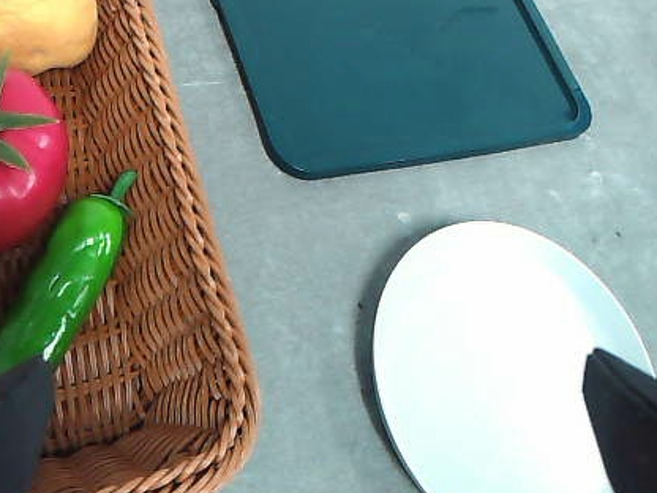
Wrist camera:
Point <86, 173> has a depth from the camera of 14.1 in.
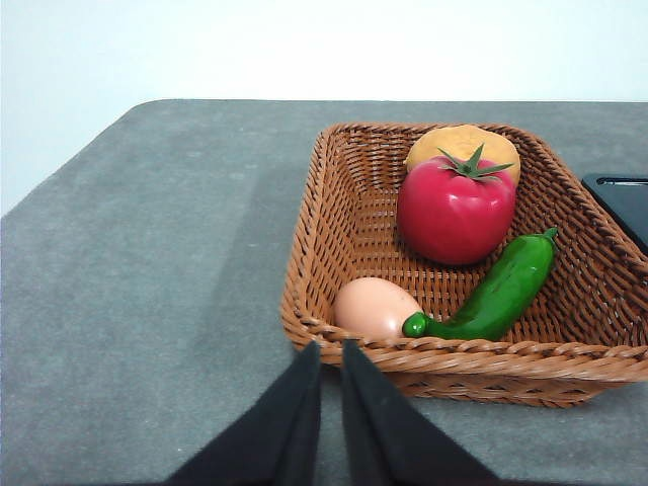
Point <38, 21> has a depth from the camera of 24.8 in.
